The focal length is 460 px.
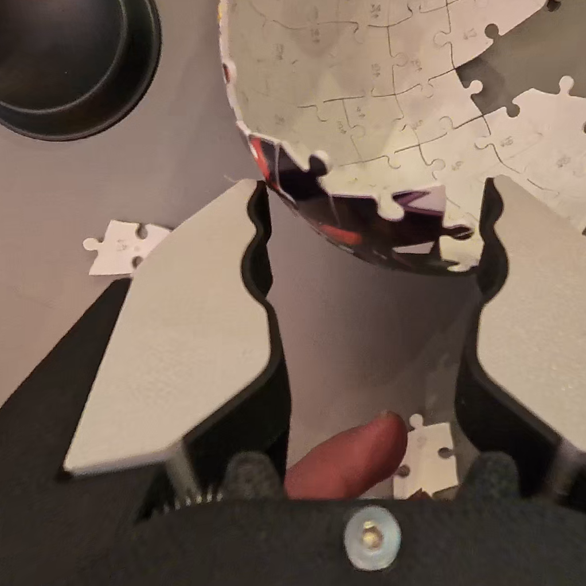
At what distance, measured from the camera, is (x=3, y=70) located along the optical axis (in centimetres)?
21.1

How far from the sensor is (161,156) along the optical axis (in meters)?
0.215

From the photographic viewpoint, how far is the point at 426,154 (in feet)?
0.574

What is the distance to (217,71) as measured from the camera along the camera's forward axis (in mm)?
205

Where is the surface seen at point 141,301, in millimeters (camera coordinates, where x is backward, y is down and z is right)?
(-91, 0, -26)

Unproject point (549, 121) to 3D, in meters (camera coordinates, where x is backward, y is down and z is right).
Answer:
(-0.156, -0.066, 0.099)

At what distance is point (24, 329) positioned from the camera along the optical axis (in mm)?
236

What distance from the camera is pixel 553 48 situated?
172 millimetres

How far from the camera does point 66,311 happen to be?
0.232 meters

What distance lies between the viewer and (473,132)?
17.2cm

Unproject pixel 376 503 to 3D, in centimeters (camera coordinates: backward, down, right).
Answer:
(-5.6, 2.3, 1.0)

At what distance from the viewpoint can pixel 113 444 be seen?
71 millimetres
